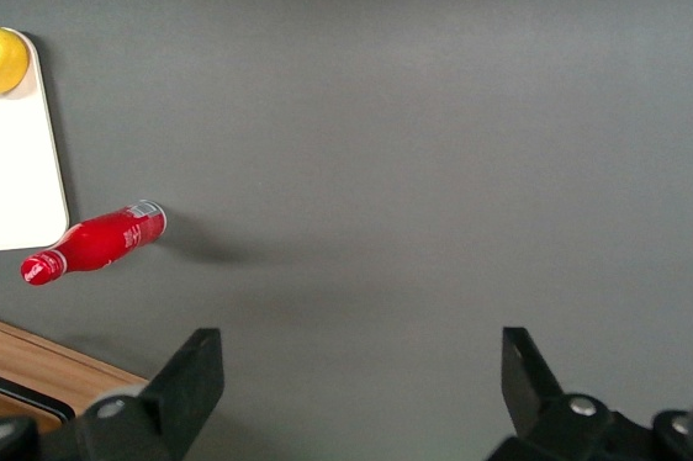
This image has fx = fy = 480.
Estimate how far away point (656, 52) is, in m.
0.56
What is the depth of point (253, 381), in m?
0.61
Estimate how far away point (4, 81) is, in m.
0.55
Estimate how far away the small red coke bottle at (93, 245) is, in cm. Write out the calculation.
Actual size ~ 5.1 cm
Edges: (82, 222), (104, 266)
Size in pixels = sqrt((104 - 82)**2 + (266 - 222)**2) = 49 px
Distance = focal length * actual size / size in pixels = 480 * 5.1 / 49 = 50.0 cm
